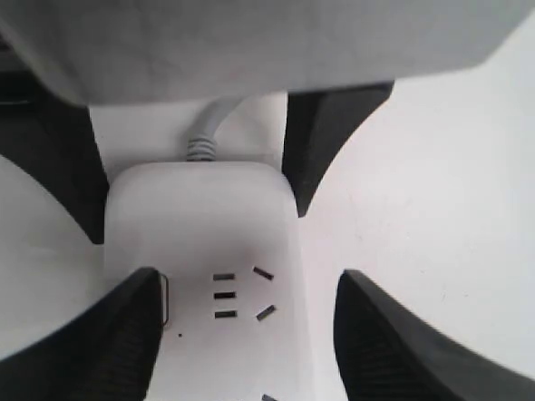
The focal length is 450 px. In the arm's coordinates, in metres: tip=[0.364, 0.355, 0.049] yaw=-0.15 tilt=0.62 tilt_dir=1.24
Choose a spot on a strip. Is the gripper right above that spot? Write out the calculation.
Strip: at (228, 236)
Spot straight below the gripper: (234, 321)
Gap right in the image ≈ -0.003 m
Gap up in the image ≈ 0.028 m
Image right, in the arm's axes = (cos(yaw), sin(yaw)) = (cos(-0.15), sin(-0.15)) = (0.989, -0.149)
Image up, in the arm's axes = (-sin(yaw), cos(yaw)) = (0.149, 0.989)
Move = gap right × image right + gap up × image up = -0.003 × (0.989, -0.149) + 0.028 × (0.149, 0.989) = (0.001, 0.028) m
Target = tip + move = (0.364, 0.355) + (0.001, 0.028) = (0.365, 0.383) m
Length of the move = √(0.001² + 0.028²) = 0.028 m
Lined up (within 0.02 m)? 0.028 ≥ 0.02, so no
